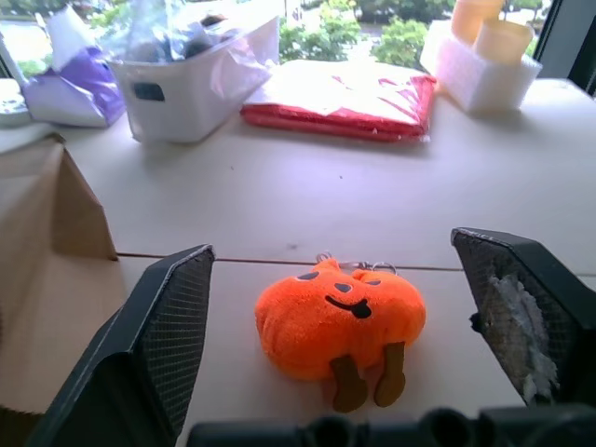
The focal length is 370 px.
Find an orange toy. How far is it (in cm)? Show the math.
Location: (330, 323)
Endpoints: (256, 307), (403, 354)
Span in the image = sqrt((403 - 256)^2 + (354 - 307)^2) = 154 px
Physical span ≈ 8.1 cm
Distance = focal length * physical span / span in the image = 370 * 8.1 / 154 = 19.5 cm
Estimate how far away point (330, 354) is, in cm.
18.2
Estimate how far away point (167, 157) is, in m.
0.389
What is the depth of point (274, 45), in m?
0.579
